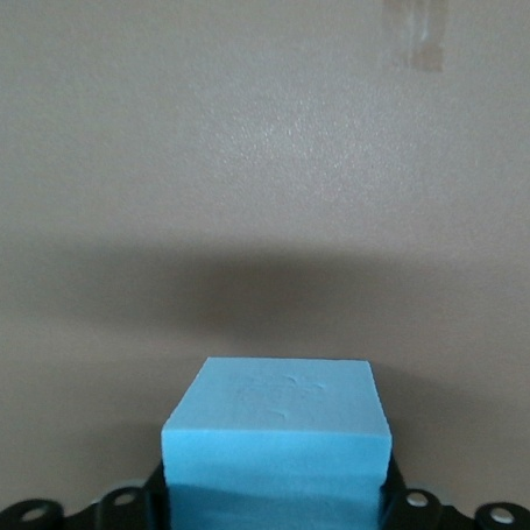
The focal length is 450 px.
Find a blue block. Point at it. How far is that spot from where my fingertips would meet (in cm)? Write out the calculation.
Where the fingertips would meet: at (282, 455), depth: about 16.4 cm
Blue block: at (277, 443), depth: about 11.8 cm
Ahead = object depth - fingertip depth = 11.8 - 16.4 = -4.6 cm
Right of the fingertips: about 0.2 cm
Down from the fingertips: about -2.1 cm
Total distance = sqrt(ahead^2 + right^2 + down^2) = sqrt((-4.6)^2 + 0.2^2 + (-2.1)^2) = 5.1 cm
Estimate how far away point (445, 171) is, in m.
0.160
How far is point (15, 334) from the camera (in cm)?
16.6
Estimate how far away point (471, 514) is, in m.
0.188
